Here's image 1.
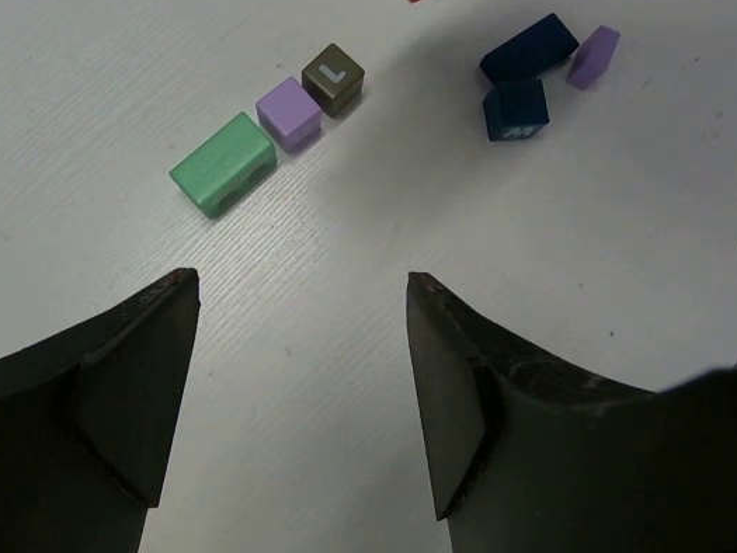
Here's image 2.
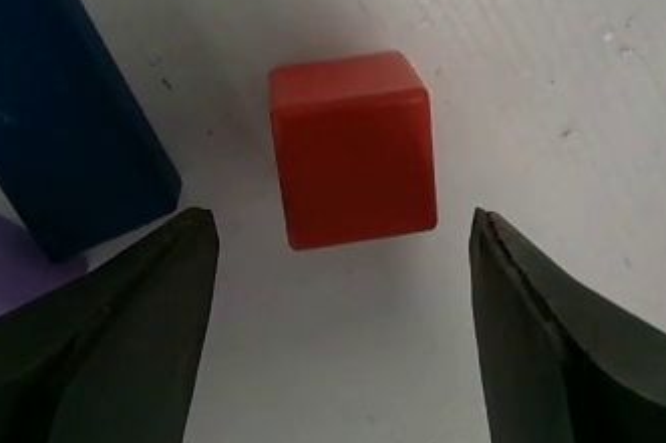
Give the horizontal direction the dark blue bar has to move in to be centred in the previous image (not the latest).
Left
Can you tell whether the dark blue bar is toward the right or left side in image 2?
Left
